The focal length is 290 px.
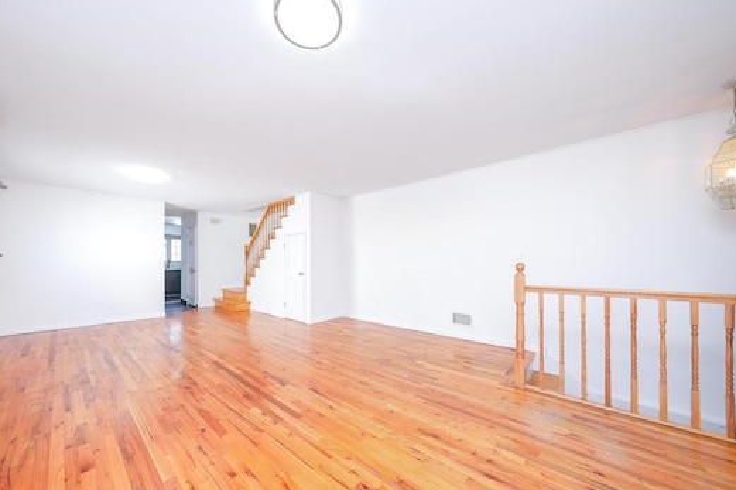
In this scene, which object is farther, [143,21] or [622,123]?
[622,123]

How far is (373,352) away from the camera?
375 cm

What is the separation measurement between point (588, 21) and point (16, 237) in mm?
7477

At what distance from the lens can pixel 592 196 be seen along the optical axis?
354 centimetres

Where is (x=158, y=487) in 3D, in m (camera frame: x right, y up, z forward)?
(-1.10, -1.27, 1.37)

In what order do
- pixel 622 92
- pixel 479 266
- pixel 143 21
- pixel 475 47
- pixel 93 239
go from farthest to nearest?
pixel 93 239
pixel 479 266
pixel 622 92
pixel 475 47
pixel 143 21

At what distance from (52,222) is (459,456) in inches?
272

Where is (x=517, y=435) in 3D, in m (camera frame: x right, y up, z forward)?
(1.01, -1.32, 1.98)

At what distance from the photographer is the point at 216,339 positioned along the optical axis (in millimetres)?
4190

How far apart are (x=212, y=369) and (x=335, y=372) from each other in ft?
4.44

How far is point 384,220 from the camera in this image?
5571mm

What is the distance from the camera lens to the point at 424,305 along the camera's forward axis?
4.88m

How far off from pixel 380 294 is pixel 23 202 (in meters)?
6.17

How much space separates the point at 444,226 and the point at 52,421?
4786 millimetres

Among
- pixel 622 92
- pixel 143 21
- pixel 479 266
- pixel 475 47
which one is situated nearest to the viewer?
pixel 143 21

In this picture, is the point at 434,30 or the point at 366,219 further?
the point at 366,219

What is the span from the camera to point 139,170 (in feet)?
12.8

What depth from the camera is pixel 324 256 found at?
5761mm

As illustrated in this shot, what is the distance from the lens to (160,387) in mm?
2521

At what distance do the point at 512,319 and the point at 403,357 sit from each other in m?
1.60

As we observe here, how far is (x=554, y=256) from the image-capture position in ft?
12.4

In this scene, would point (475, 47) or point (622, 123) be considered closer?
point (475, 47)

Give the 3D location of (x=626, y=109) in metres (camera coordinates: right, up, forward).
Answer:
(2.29, 1.19, 2.87)
